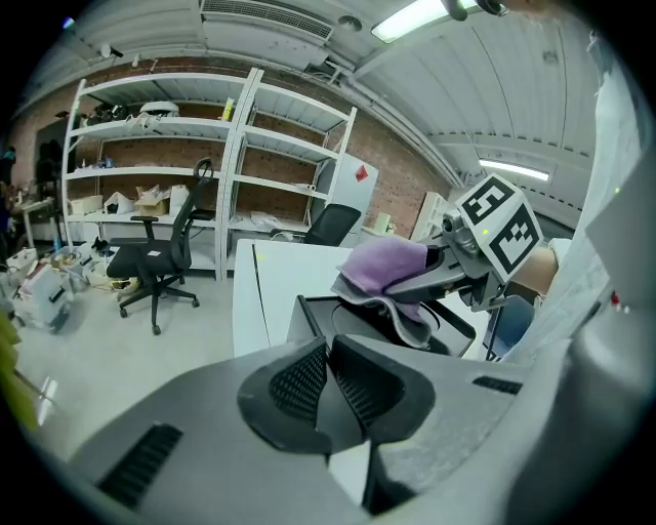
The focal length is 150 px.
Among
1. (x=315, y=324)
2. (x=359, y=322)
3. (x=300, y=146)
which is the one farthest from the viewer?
(x=300, y=146)

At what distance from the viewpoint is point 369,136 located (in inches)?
80.00

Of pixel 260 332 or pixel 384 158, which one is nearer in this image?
pixel 260 332

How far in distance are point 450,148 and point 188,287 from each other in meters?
4.805

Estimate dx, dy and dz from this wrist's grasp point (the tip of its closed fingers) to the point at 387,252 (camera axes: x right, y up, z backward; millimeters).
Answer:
(70, 64, -88)

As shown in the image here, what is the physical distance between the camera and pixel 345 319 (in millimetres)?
170

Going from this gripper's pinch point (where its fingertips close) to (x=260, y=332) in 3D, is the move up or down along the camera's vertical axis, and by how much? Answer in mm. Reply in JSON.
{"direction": "down", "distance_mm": 52}

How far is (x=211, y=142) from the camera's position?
1.247m

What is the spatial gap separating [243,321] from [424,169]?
4.011m

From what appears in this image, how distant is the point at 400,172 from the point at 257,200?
2563 millimetres

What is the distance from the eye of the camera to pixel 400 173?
259.0cm

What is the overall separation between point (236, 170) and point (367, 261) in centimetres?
198.6

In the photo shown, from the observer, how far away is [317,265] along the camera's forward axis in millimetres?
476

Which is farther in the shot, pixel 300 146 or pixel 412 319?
pixel 300 146

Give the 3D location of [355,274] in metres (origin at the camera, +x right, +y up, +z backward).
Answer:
(0.036, -0.019, -0.213)

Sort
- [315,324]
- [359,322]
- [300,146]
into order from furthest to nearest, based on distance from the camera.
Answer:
[300,146], [359,322], [315,324]

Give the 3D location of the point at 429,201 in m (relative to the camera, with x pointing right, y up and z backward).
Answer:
(2.275, 1.339, -3.028)

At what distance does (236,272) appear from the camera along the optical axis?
31.3 cm

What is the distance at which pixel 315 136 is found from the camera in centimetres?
172.4

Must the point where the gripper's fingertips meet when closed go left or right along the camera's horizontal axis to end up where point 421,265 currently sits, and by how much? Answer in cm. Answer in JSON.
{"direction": "right", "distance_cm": 11.2}

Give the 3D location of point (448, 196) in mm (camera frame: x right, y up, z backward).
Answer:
(3369, 1821, -3575)

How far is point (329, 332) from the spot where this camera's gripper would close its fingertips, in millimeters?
43

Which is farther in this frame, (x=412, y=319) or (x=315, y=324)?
(x=412, y=319)

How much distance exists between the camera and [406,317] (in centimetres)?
19.6

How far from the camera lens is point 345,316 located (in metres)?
0.175

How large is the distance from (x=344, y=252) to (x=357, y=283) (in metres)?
0.470

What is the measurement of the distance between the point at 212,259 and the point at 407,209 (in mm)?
3559
